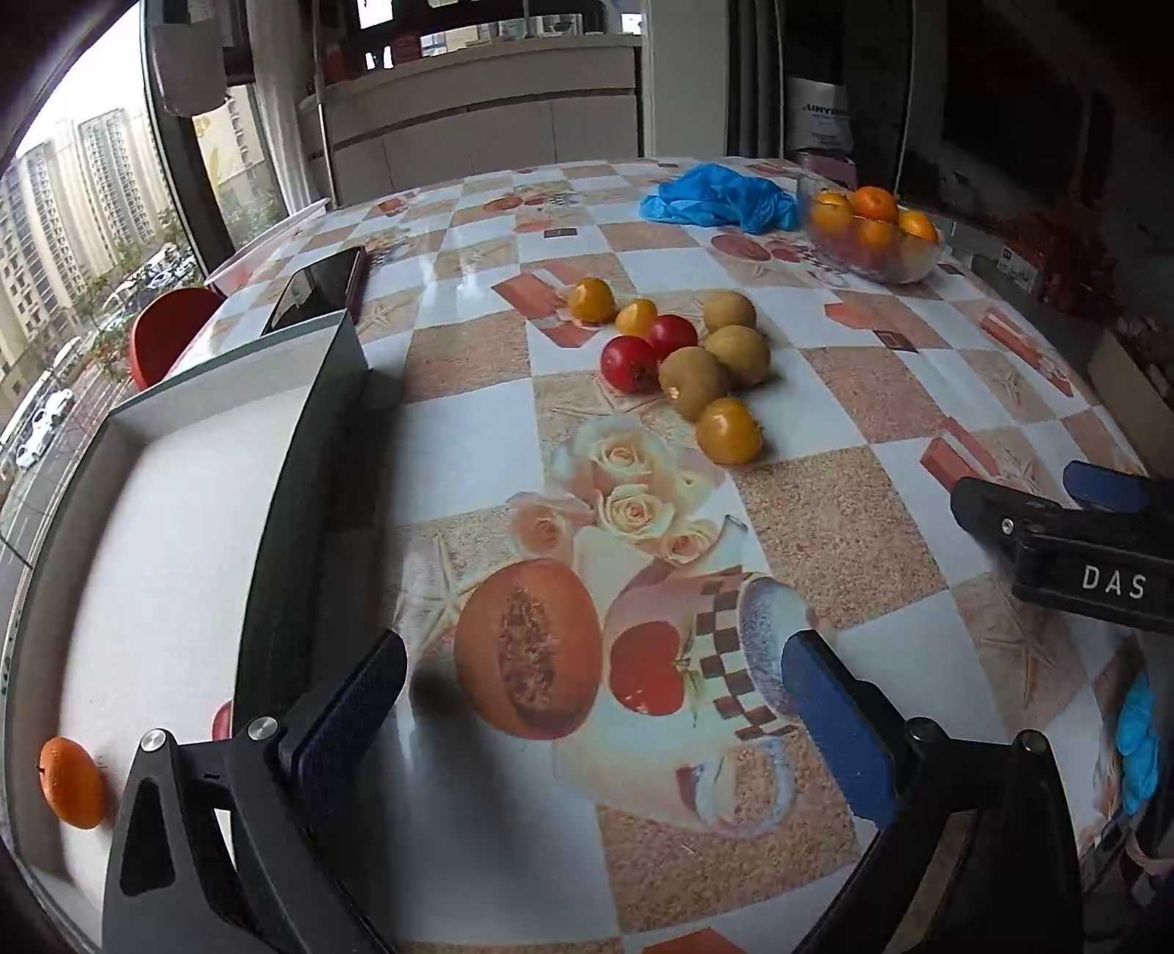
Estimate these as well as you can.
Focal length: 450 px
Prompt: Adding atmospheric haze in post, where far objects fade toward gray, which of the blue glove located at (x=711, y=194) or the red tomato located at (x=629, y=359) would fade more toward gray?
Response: the blue glove

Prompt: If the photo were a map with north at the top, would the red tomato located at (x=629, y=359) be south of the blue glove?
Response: yes

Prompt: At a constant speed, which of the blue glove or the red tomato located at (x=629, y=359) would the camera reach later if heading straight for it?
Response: the blue glove

